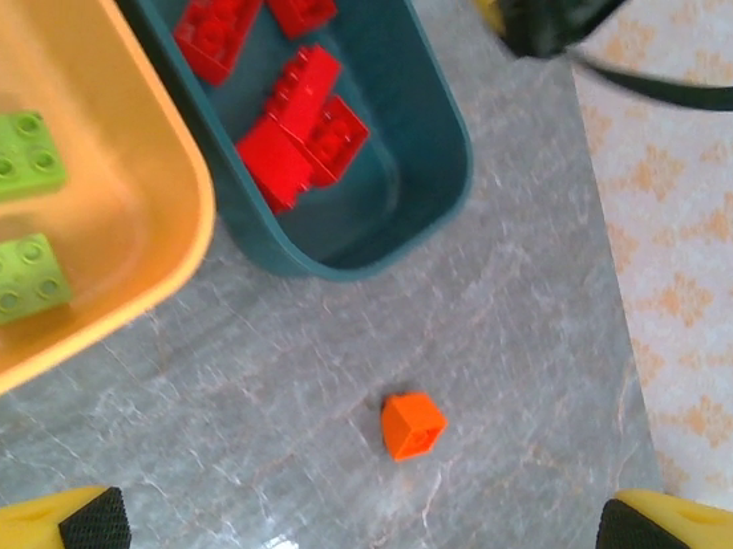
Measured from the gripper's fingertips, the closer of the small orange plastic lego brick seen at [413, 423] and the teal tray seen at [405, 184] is the small orange plastic lego brick.
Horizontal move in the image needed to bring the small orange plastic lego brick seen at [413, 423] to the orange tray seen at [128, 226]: left.
